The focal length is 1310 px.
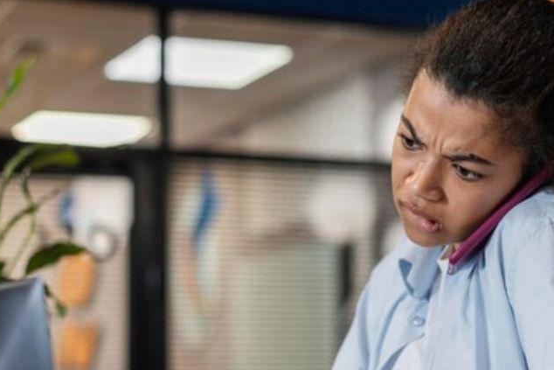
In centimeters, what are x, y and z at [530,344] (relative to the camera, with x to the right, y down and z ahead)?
(26, 16, 134)

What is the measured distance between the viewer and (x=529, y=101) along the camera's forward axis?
154 centimetres

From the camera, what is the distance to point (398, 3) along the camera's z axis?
17.3 ft

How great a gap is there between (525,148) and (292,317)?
3.70m

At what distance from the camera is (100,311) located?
4.93 metres

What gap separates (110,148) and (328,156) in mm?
883

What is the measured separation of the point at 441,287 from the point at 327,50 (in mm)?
3737

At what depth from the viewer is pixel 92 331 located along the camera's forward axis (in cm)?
490

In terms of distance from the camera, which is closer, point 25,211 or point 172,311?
point 25,211

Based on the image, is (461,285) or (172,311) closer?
(461,285)

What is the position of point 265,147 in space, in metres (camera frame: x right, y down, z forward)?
(-0.05, -0.15, 5.21)

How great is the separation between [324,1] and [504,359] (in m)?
3.84

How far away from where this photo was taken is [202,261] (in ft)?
16.7

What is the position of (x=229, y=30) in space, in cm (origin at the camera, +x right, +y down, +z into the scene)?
(-18, -60, 514)

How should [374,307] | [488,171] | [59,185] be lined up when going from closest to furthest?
[488,171], [374,307], [59,185]

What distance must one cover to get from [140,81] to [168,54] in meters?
0.15

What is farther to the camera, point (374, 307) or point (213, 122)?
point (213, 122)

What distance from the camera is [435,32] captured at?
1.69m

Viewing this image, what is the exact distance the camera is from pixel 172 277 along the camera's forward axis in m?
5.02

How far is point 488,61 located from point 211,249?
3.60 m

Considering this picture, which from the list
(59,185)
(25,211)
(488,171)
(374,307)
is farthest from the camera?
(59,185)

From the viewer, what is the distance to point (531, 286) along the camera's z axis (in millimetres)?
1366

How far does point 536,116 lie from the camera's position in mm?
1544
